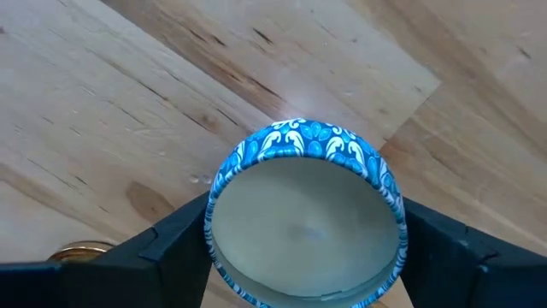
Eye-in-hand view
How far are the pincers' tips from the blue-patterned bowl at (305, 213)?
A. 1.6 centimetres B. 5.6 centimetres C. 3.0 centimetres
A.
